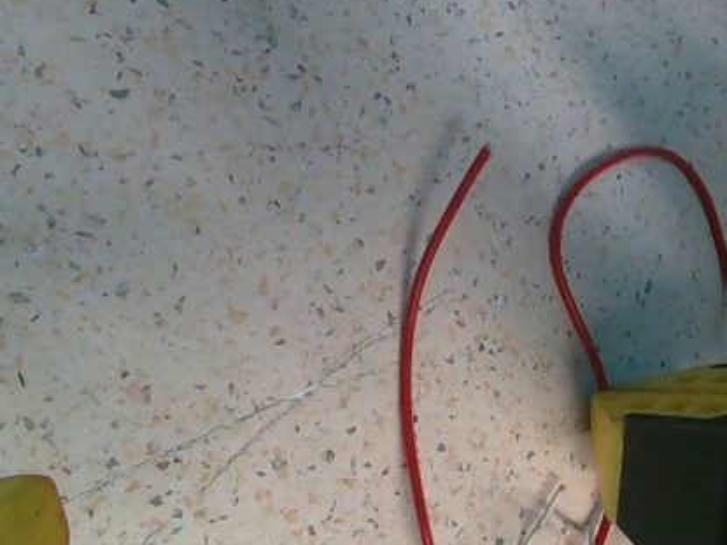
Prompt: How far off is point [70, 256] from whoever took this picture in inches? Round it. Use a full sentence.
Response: Point [70, 256] sits 6 inches from the camera.

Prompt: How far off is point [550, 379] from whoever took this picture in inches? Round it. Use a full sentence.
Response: Point [550, 379] sits 9 inches from the camera.

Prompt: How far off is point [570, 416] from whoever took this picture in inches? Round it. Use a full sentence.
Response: Point [570, 416] sits 9 inches from the camera.

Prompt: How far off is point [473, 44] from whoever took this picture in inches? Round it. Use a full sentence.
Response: Point [473, 44] sits 8 inches from the camera.

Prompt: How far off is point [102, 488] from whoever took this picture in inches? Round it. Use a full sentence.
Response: Point [102, 488] sits 6 inches from the camera.

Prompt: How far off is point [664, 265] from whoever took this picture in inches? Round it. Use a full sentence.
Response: Point [664, 265] sits 10 inches from the camera.

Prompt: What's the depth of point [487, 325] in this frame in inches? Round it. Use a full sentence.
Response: The distance from the camera to point [487, 325] is 8 inches.

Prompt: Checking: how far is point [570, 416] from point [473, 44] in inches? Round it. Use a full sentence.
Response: Going straight from point [570, 416] to point [473, 44] covers 5 inches.

